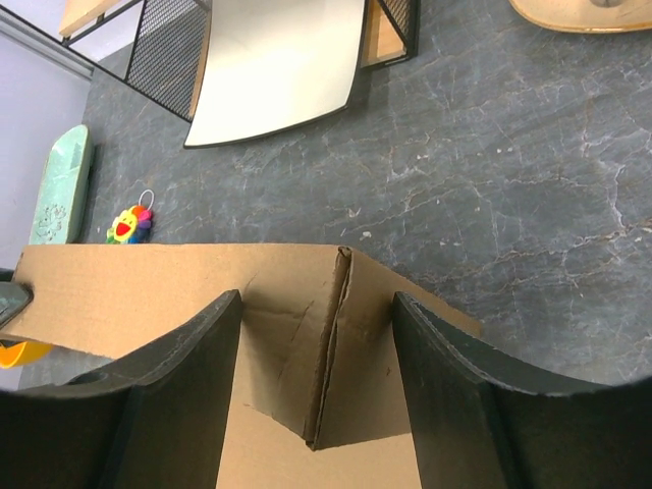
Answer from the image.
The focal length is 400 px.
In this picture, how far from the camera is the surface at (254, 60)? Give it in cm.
about 41.9 centimeters
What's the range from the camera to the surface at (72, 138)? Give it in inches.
about 25.6 inches
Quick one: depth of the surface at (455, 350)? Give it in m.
about 0.090 meters
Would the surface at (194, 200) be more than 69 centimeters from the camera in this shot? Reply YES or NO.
NO
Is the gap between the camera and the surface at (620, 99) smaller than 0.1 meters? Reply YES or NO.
NO
